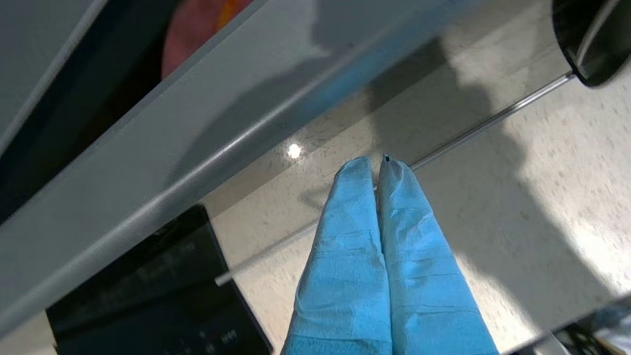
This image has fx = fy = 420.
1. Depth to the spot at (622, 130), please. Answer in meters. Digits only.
0.317
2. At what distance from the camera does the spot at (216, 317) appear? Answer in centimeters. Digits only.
46.4
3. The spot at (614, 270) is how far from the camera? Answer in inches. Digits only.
12.6
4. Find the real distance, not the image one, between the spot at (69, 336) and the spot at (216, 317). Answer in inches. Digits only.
9.6
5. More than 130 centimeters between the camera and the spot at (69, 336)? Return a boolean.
False
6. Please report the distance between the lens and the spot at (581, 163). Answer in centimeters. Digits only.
32.8
